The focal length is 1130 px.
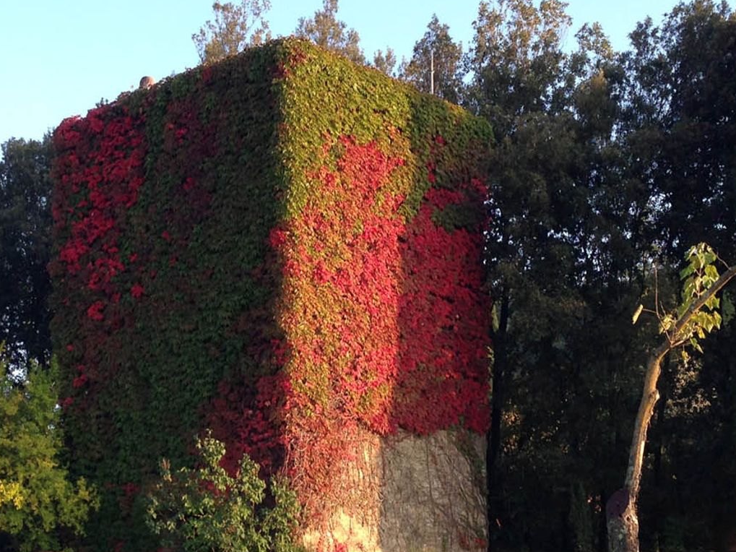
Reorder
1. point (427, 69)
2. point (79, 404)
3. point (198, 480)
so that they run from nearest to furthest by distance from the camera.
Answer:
point (198, 480) → point (79, 404) → point (427, 69)

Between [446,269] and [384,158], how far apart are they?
7.39 ft

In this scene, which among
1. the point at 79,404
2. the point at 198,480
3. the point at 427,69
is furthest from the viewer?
the point at 427,69

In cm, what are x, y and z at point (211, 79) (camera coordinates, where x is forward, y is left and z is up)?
(1762, 247, 311)

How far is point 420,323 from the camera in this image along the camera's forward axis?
59.7 ft

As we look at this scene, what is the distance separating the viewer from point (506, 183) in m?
19.5

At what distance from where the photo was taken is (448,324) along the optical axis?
18827 mm

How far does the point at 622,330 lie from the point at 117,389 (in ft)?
27.0

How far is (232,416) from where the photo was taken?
16.0 m

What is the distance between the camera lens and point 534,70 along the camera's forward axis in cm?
2150

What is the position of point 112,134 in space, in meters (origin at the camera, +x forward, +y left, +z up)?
(19.17, 4.42, 2.44)

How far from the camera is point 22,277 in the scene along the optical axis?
24.1 m

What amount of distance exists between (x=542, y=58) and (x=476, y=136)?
95.7 inches

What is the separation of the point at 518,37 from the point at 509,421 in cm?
937

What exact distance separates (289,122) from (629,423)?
7.49 m

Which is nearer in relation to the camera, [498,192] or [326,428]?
[326,428]

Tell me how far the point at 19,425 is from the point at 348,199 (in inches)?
243

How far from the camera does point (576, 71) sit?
21547 mm

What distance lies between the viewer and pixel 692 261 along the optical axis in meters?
12.5

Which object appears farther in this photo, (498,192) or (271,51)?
(498,192)

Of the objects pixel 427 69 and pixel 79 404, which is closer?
pixel 79 404

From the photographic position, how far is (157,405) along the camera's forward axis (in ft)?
56.3

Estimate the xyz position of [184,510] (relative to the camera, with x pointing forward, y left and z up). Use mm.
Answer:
(14778, 2408, -3075)
